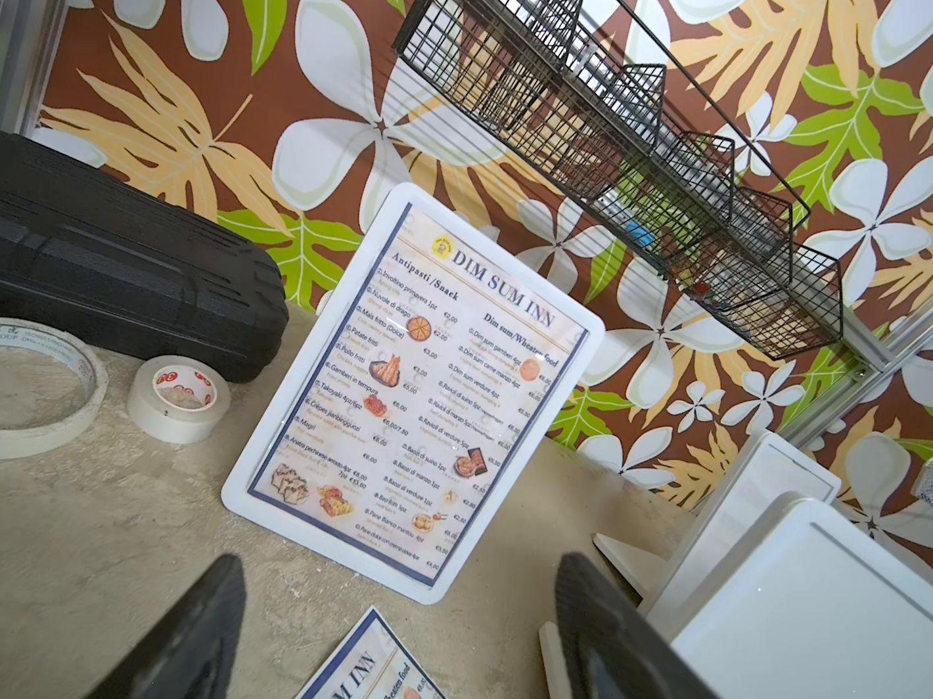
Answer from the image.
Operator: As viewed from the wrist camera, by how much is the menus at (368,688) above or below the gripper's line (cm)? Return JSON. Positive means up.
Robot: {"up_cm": -18.9}
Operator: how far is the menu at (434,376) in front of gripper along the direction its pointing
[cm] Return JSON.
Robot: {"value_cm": 17.6}
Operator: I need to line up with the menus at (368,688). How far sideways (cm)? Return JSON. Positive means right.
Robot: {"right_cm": -2.2}
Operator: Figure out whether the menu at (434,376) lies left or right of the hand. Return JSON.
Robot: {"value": "right"}
